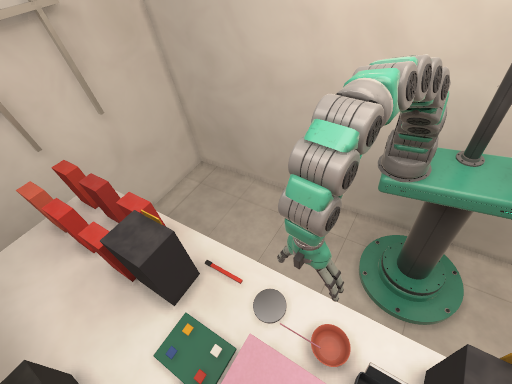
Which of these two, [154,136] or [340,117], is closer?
[340,117]

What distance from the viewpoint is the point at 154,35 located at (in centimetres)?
183.6

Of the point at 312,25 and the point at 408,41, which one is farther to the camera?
the point at 312,25

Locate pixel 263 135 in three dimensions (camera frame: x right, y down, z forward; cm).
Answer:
(5.5, -41.5, 193.3)

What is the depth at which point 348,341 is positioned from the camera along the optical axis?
68.3 cm

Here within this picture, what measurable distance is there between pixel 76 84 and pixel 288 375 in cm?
179.3

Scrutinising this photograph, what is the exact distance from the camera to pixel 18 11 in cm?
117.7

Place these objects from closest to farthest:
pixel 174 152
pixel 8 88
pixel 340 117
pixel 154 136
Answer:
pixel 340 117 → pixel 8 88 → pixel 154 136 → pixel 174 152

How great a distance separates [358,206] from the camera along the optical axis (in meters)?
1.894

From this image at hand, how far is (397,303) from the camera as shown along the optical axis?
143.6 cm

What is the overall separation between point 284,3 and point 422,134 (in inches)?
37.11

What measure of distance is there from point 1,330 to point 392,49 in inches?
72.10

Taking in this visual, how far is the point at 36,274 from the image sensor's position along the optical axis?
1.024 meters

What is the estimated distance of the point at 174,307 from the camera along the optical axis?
2.810ft

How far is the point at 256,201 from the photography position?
2.166m

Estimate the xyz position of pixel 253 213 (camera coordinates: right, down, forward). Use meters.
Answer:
(-0.020, 0.170, 2.081)

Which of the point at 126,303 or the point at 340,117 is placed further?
the point at 126,303

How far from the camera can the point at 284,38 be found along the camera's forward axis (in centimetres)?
137.1

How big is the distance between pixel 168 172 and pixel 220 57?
1.092 m

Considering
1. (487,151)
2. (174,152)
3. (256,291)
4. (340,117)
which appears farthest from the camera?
(174,152)

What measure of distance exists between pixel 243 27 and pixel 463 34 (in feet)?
3.340

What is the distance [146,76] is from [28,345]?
5.502 feet

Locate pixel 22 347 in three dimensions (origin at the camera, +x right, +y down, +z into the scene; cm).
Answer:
(-74.0, 49.3, 83.4)
